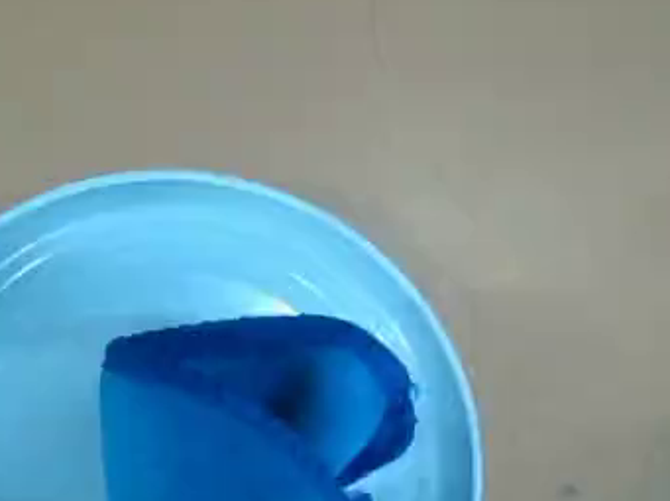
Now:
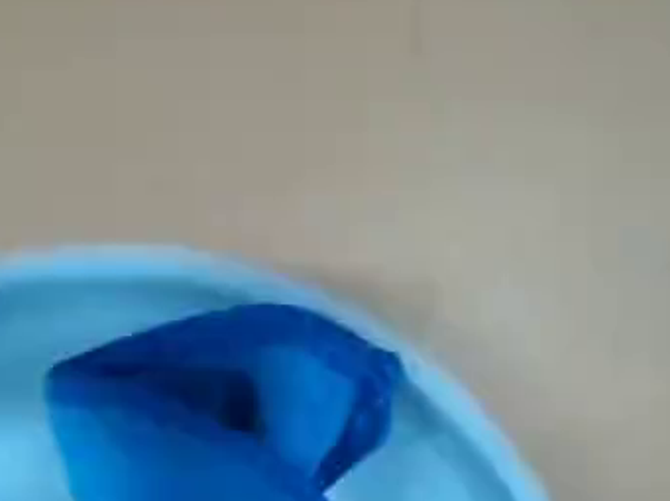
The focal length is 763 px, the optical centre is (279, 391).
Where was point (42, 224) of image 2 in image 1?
[116, 151]
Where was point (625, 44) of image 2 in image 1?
[512, 31]
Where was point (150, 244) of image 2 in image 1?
[190, 166]
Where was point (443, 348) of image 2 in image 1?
[387, 239]
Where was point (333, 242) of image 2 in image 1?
[314, 166]
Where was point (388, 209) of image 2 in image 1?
[351, 143]
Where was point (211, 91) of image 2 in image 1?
[232, 59]
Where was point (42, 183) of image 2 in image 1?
[116, 122]
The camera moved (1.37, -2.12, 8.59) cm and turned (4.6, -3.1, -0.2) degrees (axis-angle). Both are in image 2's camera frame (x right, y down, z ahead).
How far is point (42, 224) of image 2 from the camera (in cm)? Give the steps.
Match in image 1: (116, 151)
Lens distortion: small
Corrected for the turn = (116, 151) rotated by (-4.6, 3.1, 0.2) degrees = (162, 218)
Parallax in x = 162 - 42 = 120 px
Pixels from centre = 162 - 279 = -117 px
Depth = (focal length × move right - pixels from centre × move ahead) / parallax = (763 × 1.37 - (-117) × 8.59) / 120 = (1045.31 - (-1005.03)) / 120 = 2050.34 / 120 = 17.1 cm
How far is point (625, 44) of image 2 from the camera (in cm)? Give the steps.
Match in image 1: (512, 31)
Lens distortion: small
Corrected for the turn = (512, 31) rotated by (-4.6, 3.1, 0.2) degrees = (550, 99)
Parallax in x = 550 - 625 = -75 px
Pixels from centre = 550 - 279 = 271 px
Depth = (focal length × move right - pixels from centre × move ahead) / parallax = (763 × 1.37 - 271 × 8.59) / (-75) = (1045.31 - 2327.89) / (-75) = -1282.58 / (-75) = 17.1 cm
